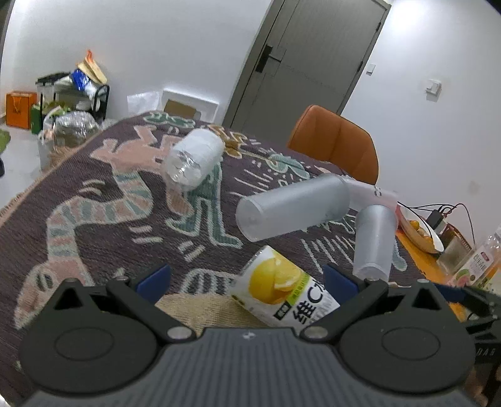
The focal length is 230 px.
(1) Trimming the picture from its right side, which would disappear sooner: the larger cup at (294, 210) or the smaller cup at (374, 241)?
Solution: the smaller cup
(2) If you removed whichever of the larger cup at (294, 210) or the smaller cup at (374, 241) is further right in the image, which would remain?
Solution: the larger cup
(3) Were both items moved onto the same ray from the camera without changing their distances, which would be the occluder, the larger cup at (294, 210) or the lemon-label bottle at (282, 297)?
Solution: the lemon-label bottle
